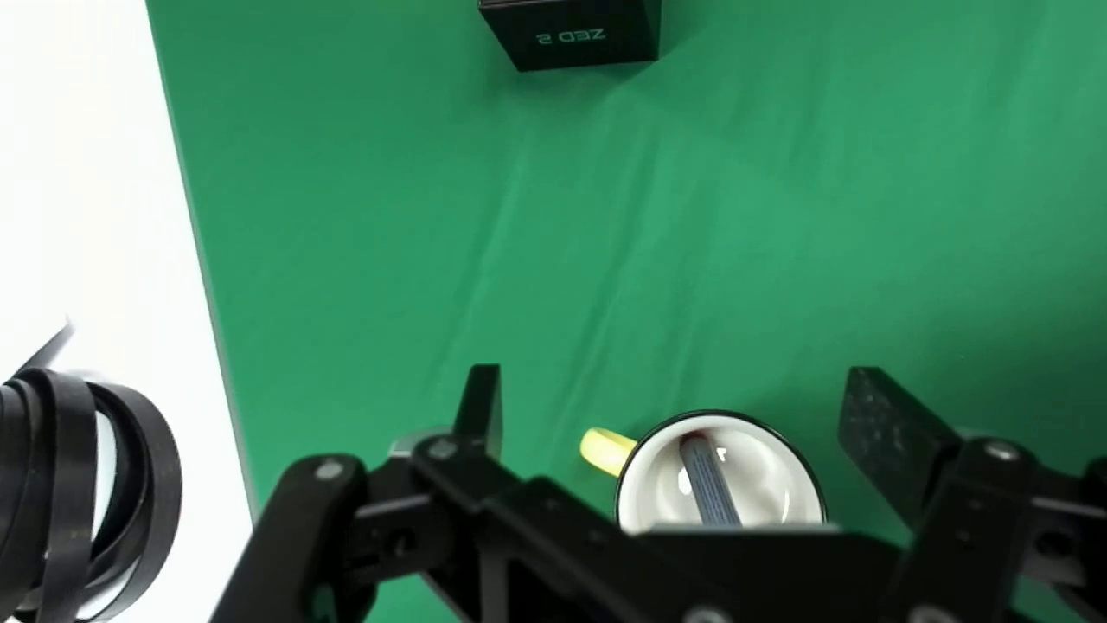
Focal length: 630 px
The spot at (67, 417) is 5 centimetres above the tabletop.
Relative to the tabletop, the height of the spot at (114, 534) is 2 centimetres.
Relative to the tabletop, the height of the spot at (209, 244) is 0 centimetres.
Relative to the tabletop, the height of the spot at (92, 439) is 4 centimetres.
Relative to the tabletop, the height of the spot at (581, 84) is 0 centimetres.
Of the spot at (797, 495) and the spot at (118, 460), the spot at (118, 460) is lower.
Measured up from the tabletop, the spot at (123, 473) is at 2 centimetres.
